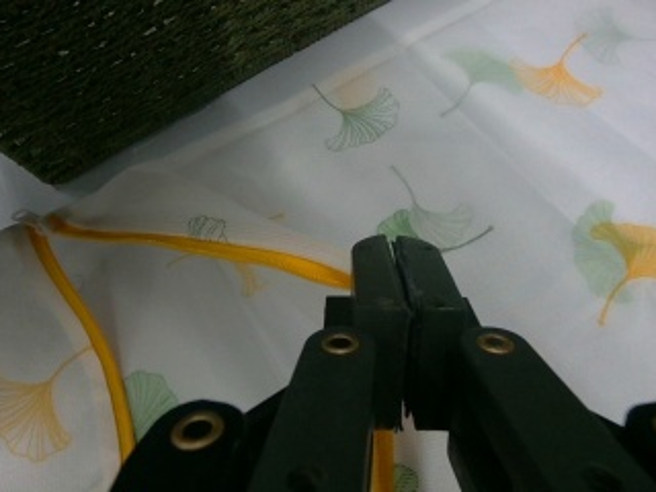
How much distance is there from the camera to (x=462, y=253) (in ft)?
0.737

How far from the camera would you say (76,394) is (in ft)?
0.741

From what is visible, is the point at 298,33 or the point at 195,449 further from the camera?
the point at 298,33

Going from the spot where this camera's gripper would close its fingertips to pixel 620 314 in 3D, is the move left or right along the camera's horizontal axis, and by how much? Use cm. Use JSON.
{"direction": "right", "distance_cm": 12.0}

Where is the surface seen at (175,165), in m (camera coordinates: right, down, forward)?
(-0.095, -0.051, 0.283)

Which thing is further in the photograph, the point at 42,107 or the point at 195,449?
the point at 42,107

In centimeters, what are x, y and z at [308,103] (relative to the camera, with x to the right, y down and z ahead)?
(-1.2, -9.1, 28.6)

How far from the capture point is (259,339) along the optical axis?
0.223 metres

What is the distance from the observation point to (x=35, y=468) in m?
0.214

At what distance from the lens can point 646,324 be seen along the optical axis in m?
0.194

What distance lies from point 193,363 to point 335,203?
111 mm

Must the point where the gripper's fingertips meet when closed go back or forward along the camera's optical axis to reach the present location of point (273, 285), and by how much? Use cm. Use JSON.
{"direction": "forward", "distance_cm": 12.3}

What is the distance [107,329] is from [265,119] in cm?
15.3

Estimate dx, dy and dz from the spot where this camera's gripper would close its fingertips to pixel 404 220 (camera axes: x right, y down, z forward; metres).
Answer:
(0.027, -0.020, 0.127)

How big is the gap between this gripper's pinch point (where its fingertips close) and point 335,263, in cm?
12.3

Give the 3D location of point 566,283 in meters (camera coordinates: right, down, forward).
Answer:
(0.116, 0.018, 0.209)

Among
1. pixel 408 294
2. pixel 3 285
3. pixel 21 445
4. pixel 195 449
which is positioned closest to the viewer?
pixel 195 449

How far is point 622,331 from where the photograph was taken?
19.5 centimetres

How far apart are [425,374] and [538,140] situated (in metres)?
0.212

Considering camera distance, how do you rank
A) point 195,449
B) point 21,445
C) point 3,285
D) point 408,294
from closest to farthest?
point 195,449 < point 408,294 < point 21,445 < point 3,285

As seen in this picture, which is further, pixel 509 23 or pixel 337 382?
pixel 509 23

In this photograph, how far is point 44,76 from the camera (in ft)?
0.771

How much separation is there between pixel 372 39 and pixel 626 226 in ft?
0.651

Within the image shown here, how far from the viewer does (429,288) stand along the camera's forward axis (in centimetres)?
8.5

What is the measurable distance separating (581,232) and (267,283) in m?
0.163

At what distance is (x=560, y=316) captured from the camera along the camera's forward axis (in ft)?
0.664
